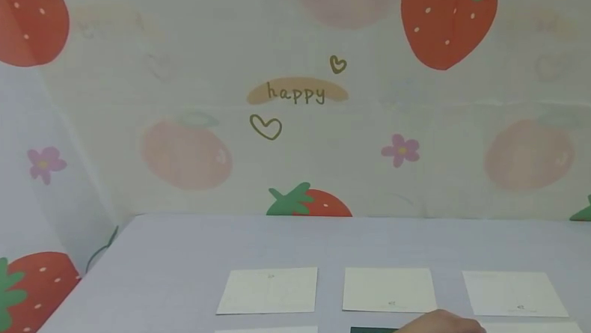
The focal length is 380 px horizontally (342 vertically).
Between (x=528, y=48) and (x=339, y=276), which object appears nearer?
(x=528, y=48)

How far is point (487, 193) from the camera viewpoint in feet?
2.26

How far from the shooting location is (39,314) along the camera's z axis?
0.70m

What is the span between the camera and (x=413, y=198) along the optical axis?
0.73 metres

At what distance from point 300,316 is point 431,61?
47.4cm

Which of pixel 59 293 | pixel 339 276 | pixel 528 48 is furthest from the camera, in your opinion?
pixel 59 293

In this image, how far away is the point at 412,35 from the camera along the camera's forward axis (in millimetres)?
555

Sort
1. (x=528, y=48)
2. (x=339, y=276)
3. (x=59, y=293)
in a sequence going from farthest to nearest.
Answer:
(x=59, y=293) → (x=339, y=276) → (x=528, y=48)

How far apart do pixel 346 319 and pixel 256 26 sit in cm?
49.4

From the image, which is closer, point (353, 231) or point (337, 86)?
point (337, 86)

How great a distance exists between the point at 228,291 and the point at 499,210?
521 mm

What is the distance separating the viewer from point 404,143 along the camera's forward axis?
0.67m

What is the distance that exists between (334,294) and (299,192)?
236mm

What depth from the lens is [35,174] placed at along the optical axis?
740 mm

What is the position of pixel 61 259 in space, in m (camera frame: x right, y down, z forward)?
(-0.383, 0.173, 0.728)

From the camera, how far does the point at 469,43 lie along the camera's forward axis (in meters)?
0.55

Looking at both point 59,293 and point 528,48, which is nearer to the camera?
point 528,48

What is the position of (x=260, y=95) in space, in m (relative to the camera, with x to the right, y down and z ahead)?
(-0.054, -0.128, 0.647)

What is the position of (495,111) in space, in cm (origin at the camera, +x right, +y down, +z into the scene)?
(33.4, -10.3, 59.9)

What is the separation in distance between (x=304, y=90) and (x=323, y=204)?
10.22 inches

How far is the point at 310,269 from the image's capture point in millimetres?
652

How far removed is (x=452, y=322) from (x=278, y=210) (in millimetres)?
420

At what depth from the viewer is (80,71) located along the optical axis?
66.7 cm
